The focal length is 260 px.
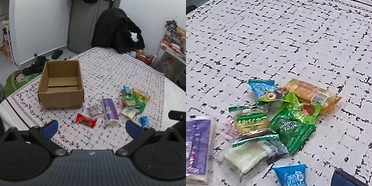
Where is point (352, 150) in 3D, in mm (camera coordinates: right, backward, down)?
(110, -370, 83)

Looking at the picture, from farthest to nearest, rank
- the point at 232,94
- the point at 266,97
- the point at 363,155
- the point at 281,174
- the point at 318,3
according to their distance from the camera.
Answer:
the point at 318,3 → the point at 232,94 → the point at 266,97 → the point at 363,155 → the point at 281,174

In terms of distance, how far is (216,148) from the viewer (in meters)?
0.390

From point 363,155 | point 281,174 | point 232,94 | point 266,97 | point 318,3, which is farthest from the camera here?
point 318,3

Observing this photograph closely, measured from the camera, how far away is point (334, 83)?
469 millimetres

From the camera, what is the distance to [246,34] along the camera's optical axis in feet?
2.023

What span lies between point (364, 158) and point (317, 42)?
0.298m

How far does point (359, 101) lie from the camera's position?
1.425 feet

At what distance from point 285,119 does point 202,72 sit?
0.783ft

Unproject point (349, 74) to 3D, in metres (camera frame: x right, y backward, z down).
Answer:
(0.133, -0.482, -0.035)

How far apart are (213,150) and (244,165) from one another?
71 mm

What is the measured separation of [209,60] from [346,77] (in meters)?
0.293

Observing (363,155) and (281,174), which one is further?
(363,155)

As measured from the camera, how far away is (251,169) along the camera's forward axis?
0.345 meters

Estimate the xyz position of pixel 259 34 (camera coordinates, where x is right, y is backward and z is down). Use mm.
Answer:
(-44, -611, -138)

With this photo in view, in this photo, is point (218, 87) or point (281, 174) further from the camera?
point (218, 87)

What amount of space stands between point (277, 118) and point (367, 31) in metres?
0.345

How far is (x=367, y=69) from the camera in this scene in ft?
1.609

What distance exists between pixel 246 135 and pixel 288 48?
0.264 meters

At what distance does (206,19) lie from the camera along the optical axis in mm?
689

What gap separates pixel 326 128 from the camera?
0.400 metres

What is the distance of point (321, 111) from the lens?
1.315 feet

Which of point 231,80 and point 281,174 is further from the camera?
point 231,80
